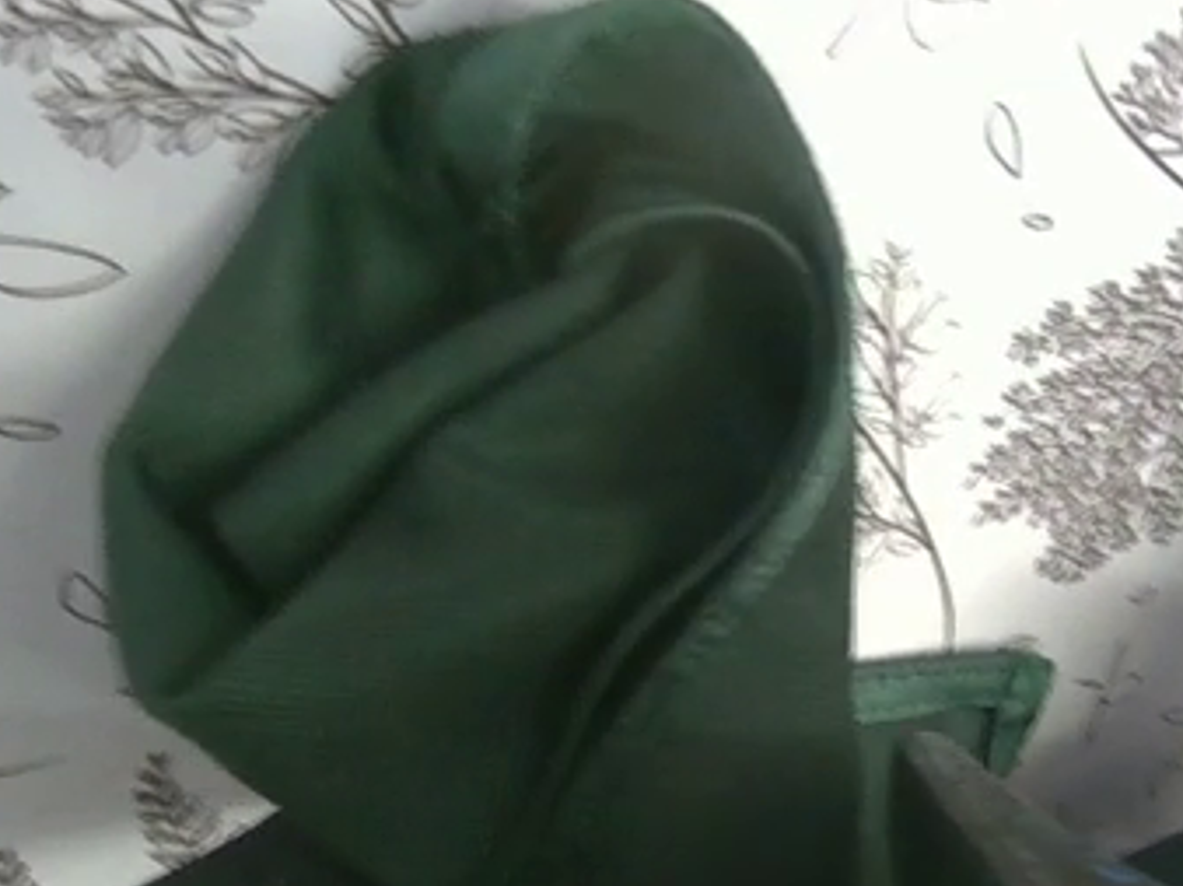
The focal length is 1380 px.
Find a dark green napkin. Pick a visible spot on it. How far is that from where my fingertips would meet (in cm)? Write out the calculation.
Where the fingertips would meet: pixel (663, 760), depth ≈ 14.9 cm
Dark green napkin: pixel (481, 467), depth ≈ 10.5 cm
Forward = object depth − fingertip depth = 10.5 − 14.9 = -4.4 cm
Right of the fingertips ≈ -1.4 cm
Down from the fingertips ≈ -2.8 cm
Straight-line distance = √(forward² + right² + down²) = √((-4.4)² + (-1.4)² + (-2.8)²) = 5.4 cm
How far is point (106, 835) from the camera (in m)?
0.139
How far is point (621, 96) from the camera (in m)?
0.105
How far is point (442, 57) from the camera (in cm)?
10.3
